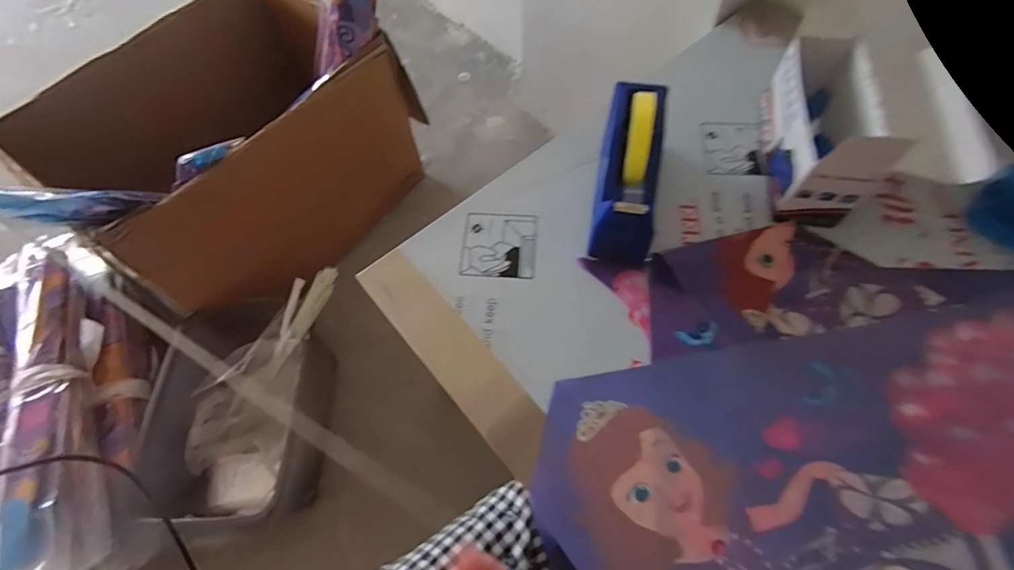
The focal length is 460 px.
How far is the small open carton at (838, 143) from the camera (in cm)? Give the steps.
Opposite edges: (829, 39), (829, 227)
Actual size ≈ 23.1 cm
Apparent size = 227 − 39 = 188 px
Depth = focal length × actual size / apparent size = 460 × 23.1 / 188 = 56.5 cm
